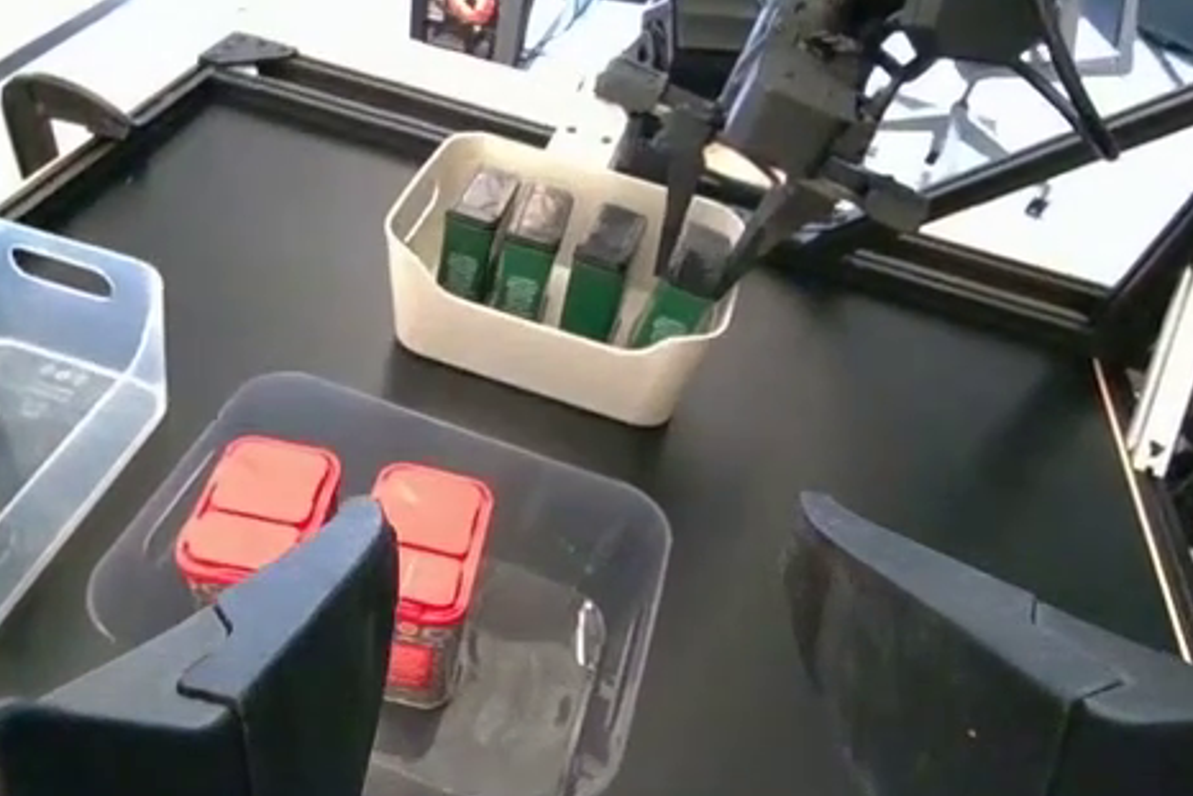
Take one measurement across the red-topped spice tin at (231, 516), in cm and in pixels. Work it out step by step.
Physical size: about 6.9 cm
Edges: (174, 556), (325, 451)
Size in the image = sqrt((325 - 174)^2 + (556 - 451)^2) = 184 px
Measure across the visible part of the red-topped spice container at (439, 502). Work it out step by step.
Physical size: about 9.8 cm
Edges: (392, 699), (438, 471)
Size in the image = sqrt((438 - 392)^2 + (699 - 471)^2) = 233 px
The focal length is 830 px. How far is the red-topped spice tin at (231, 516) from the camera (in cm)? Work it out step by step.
Distance = focal length * physical size / size in the image = 830 * 6.9 / 184 = 31.1 cm
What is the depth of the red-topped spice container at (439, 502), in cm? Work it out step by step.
Distance = focal length * physical size / size in the image = 830 * 9.8 / 233 = 34.9 cm
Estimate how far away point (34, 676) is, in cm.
34.4
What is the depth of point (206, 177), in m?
0.60
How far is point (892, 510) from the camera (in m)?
0.48
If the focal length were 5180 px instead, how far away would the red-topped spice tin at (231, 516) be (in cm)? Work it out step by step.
Distance = focal length * physical size / size in the image = 5180 * 6.9 / 184 = 194.2 cm
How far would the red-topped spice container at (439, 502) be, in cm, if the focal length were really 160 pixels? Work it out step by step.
Distance = focal length * physical size / size in the image = 160 * 9.8 / 233 = 6.7 cm
